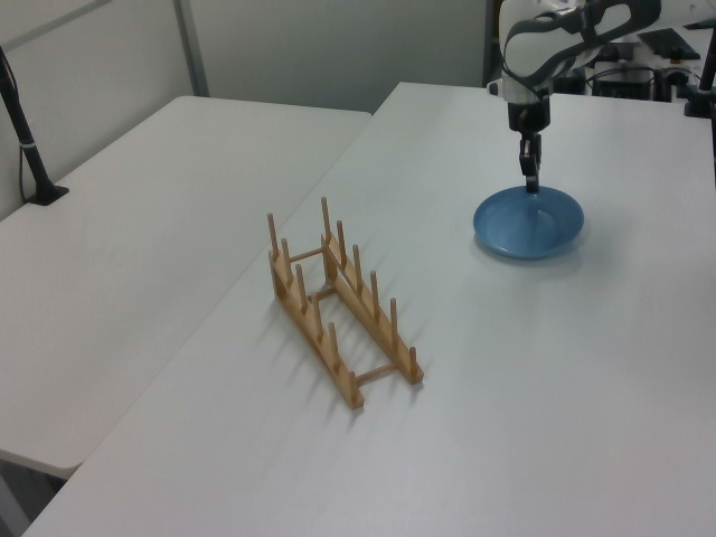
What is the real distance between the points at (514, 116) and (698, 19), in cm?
36.4
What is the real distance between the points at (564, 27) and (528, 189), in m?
0.367
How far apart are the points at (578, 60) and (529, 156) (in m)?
0.191
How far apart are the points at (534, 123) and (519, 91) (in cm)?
6.6
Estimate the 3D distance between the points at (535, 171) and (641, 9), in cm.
38.4
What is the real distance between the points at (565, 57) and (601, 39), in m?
0.061
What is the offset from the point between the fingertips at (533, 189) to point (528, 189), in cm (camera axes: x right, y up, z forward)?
-1.2, -0.2, -1.3
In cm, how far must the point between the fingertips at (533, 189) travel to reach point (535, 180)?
3.0
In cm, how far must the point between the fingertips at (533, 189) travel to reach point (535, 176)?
3.7
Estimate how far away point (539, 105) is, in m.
1.225
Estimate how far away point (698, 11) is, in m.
0.924
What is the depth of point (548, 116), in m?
1.248
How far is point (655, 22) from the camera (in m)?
0.946
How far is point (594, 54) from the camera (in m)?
1.134
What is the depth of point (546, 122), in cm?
124.4
